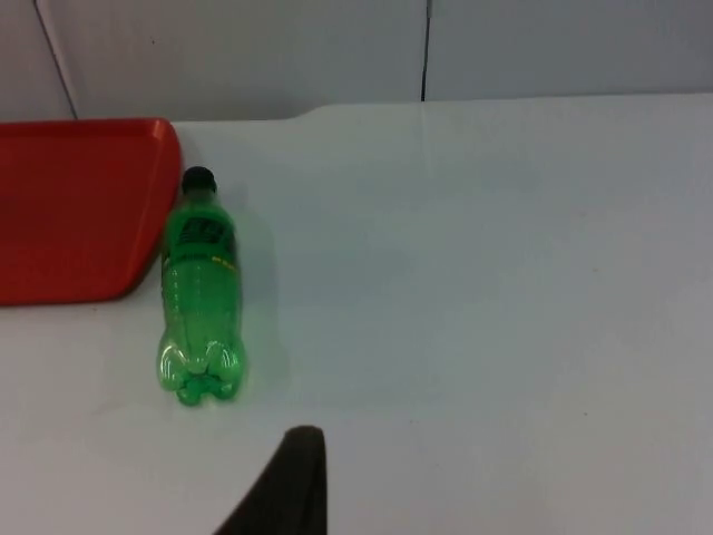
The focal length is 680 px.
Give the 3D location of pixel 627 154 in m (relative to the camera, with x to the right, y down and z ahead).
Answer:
(0.278, -0.136, 0.699)

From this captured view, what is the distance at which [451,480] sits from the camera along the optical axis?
456 millimetres

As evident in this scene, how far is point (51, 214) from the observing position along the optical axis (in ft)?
2.103

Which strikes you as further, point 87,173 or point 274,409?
point 87,173

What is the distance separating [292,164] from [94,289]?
23.6 centimetres

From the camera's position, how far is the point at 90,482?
0.460 meters

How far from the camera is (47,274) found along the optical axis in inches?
23.11

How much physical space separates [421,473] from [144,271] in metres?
0.294

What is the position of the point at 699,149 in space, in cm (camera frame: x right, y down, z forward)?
(35.2, -14.1, 70.2)

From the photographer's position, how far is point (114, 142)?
72.0 cm

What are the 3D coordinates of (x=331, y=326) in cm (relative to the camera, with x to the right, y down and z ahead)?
(-1.9, 3.2, 54.8)

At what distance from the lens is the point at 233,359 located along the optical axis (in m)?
0.482

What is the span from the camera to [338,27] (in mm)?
700

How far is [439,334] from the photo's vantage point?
0.540 metres

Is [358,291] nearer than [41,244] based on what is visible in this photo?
Yes

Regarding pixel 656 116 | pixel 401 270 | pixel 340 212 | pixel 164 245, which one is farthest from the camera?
pixel 656 116

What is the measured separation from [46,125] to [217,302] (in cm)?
36.3

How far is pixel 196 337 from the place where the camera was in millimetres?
481

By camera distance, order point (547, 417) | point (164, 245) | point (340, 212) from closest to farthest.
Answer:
point (547, 417)
point (164, 245)
point (340, 212)

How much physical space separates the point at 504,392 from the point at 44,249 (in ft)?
1.366

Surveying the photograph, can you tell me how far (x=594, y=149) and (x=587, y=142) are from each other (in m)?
0.015

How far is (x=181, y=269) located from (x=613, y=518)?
1.137 ft

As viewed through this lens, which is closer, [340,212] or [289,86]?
[340,212]
